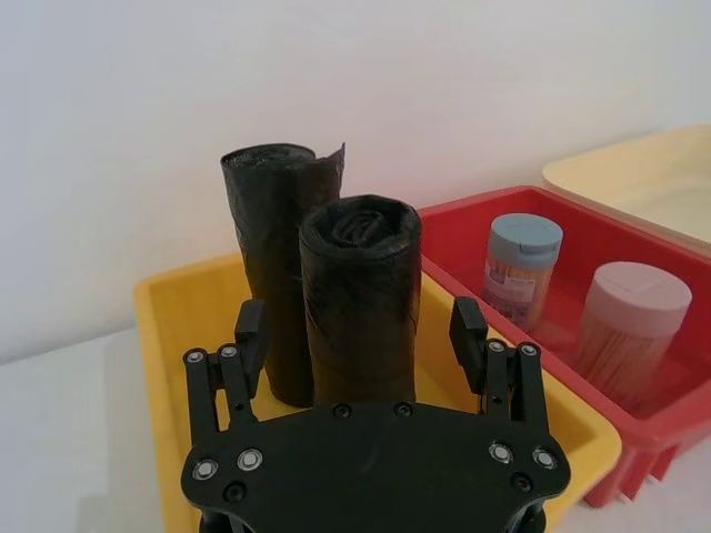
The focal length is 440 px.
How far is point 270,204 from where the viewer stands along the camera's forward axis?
22.6 centimetres

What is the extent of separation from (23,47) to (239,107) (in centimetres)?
13.4

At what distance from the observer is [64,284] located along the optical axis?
0.346m

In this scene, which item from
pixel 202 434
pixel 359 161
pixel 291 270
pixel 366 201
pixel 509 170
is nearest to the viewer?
pixel 202 434

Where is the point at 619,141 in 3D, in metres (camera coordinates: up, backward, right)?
(0.178, -0.607, 0.371)

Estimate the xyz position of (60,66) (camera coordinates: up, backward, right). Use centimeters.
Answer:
(13.0, -27.8, -18.9)

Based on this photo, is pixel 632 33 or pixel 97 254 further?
pixel 632 33

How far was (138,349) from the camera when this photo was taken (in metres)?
0.359

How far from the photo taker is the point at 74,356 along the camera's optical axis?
349mm

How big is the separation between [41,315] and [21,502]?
15.6 cm

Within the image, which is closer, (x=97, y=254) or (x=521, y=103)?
(x=97, y=254)

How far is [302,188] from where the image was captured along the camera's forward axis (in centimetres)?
22.6

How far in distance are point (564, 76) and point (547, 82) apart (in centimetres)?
3.0

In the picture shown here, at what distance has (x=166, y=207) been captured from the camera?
0.352 metres

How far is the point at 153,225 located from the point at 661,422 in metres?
0.359

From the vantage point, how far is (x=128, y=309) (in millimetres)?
379

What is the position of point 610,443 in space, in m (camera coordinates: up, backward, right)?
(-0.075, -0.184, 0.109)

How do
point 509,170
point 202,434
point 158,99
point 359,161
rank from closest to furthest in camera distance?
1. point 202,434
2. point 158,99
3. point 359,161
4. point 509,170

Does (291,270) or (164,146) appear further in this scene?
(164,146)

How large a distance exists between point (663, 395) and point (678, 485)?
7.3 cm

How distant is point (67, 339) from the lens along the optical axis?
1.194 ft

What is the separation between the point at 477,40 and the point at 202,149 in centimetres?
27.4

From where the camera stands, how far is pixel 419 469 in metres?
0.104
